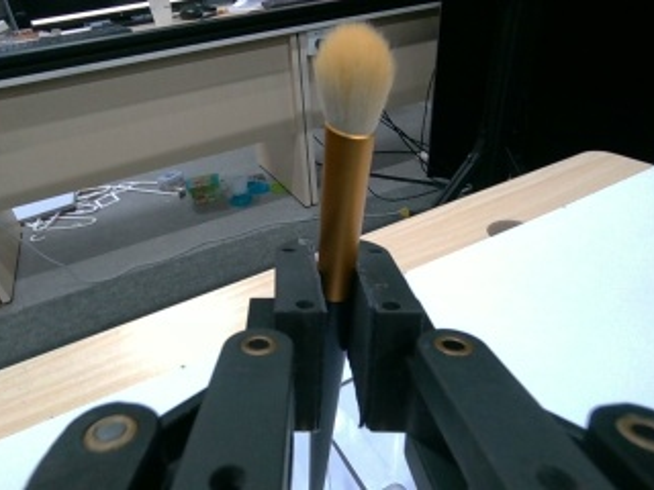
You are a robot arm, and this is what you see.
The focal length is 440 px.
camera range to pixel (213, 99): 138 centimeters
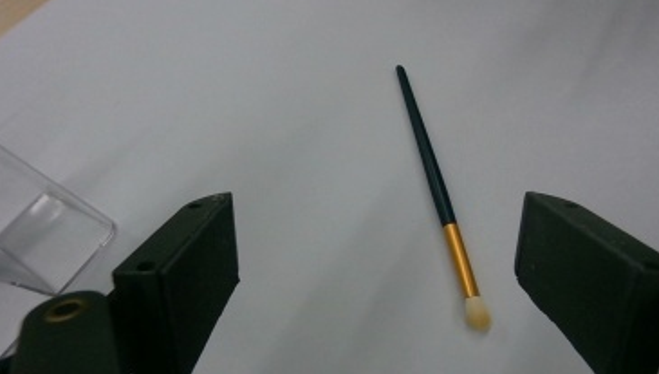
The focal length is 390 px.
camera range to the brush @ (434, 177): 20 centimeters
